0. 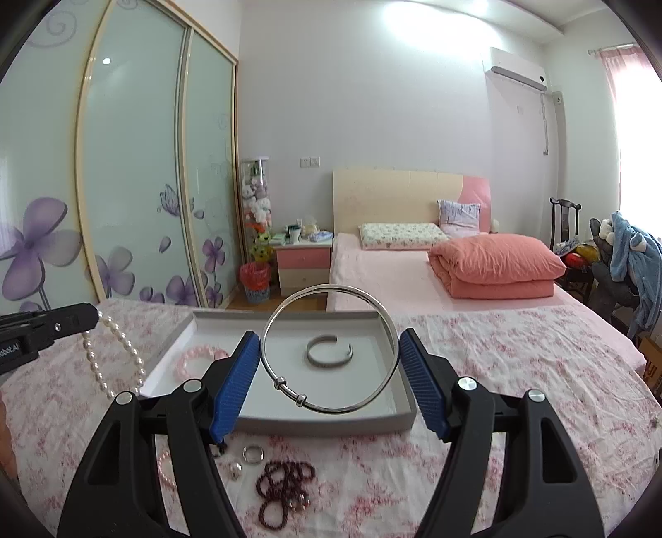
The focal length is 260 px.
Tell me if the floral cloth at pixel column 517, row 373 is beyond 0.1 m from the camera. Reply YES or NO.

YES

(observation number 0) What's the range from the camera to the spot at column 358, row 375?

0.30 m

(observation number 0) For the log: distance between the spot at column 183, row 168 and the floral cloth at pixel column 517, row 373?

1.75 m

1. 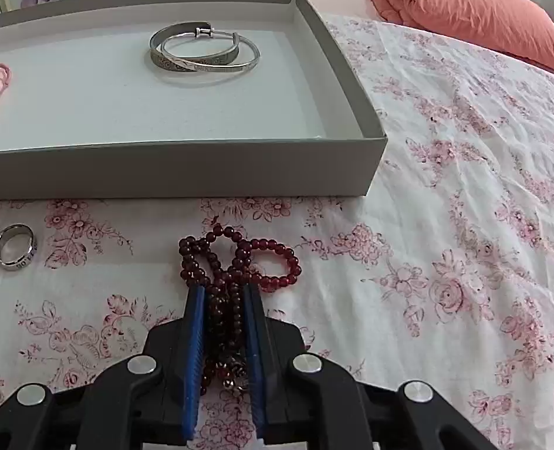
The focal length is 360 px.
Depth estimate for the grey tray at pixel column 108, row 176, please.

0.13 m

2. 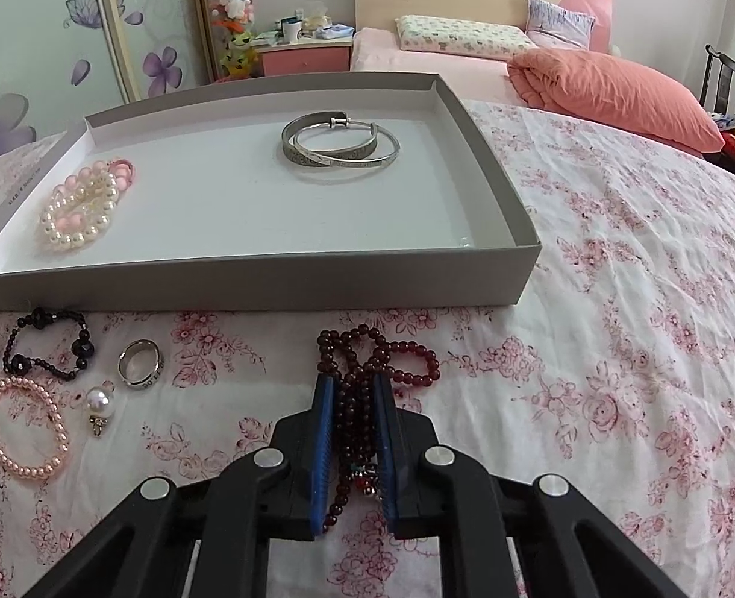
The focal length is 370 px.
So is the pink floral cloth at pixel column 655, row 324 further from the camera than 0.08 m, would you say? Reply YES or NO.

YES

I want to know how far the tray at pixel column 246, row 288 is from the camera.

0.13 m

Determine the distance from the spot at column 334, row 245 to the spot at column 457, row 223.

0.06 m

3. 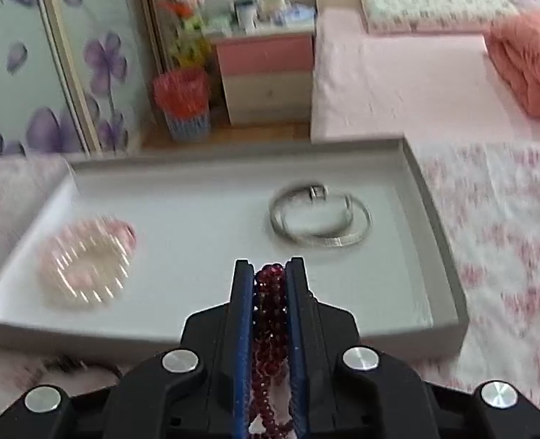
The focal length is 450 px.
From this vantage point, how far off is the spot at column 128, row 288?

0.31 m

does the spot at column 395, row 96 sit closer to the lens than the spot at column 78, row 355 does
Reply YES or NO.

NO

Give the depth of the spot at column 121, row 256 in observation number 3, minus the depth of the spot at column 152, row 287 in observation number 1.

0.19 m

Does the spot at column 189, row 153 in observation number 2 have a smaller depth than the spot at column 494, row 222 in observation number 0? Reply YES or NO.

YES

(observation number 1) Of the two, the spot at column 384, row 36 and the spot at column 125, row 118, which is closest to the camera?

the spot at column 125, row 118

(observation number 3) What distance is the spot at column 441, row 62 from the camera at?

1.35 m

